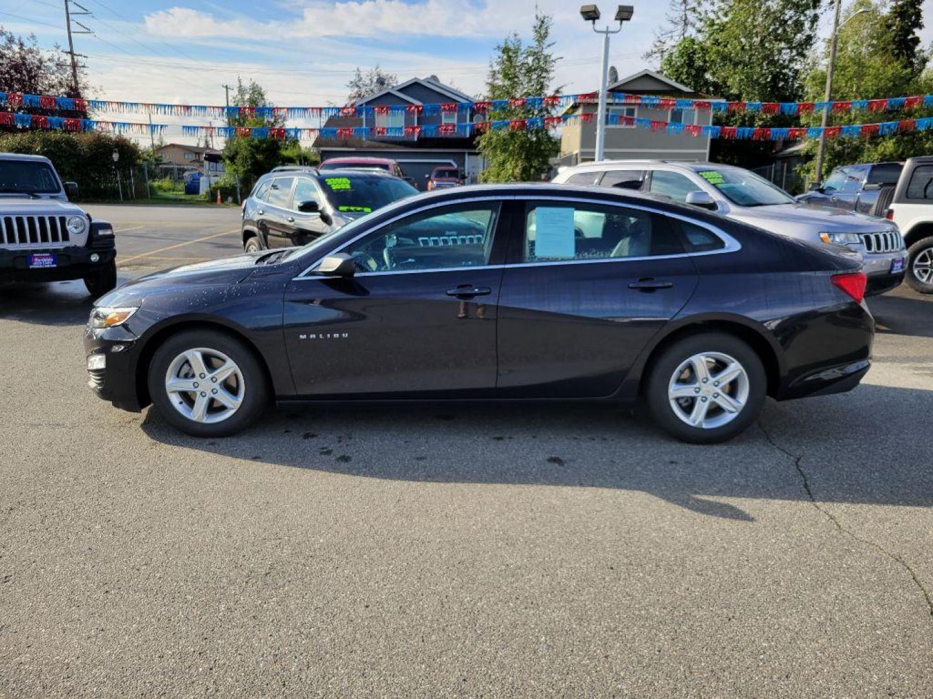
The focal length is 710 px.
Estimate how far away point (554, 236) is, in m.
4.461
